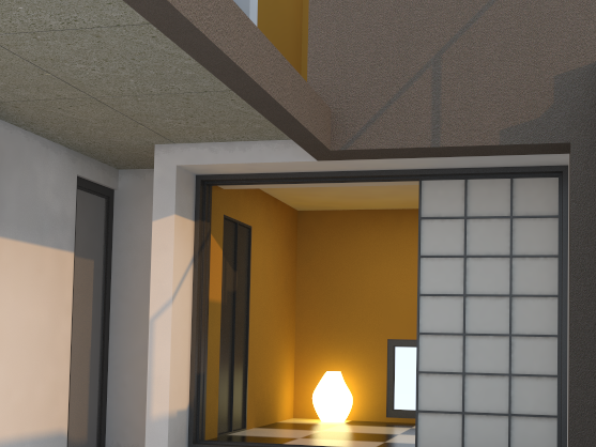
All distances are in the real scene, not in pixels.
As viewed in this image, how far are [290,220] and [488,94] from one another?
384 centimetres

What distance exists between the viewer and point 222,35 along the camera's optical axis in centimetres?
394

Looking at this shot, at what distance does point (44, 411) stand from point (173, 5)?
368cm

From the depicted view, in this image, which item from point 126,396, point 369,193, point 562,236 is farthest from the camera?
point 369,193

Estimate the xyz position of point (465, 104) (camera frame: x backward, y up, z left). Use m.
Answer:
(-5.65, 0.70, -0.99)

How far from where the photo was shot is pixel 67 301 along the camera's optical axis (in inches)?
260

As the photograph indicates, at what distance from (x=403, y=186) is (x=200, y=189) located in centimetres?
198

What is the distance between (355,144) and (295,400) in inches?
162

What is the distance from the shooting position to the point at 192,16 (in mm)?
3621

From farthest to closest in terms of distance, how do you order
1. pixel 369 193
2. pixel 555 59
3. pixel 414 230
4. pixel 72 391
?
pixel 414 230 → pixel 369 193 → pixel 72 391 → pixel 555 59

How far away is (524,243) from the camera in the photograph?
20.4 ft

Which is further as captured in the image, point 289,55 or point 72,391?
point 289,55

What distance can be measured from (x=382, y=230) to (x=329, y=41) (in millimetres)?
3564

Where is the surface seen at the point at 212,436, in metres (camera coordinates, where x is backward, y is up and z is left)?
(-6.99, -1.60, 0.64)

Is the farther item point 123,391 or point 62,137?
point 123,391

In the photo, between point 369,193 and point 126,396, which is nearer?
point 126,396

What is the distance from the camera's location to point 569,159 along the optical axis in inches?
224

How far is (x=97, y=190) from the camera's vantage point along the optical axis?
7.15m

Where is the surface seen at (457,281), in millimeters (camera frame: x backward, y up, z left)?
(-6293, -391, -1066)

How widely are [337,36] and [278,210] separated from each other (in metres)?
3.10

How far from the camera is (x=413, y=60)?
18.9ft

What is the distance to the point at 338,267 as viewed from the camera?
9.29 m

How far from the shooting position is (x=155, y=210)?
253 inches
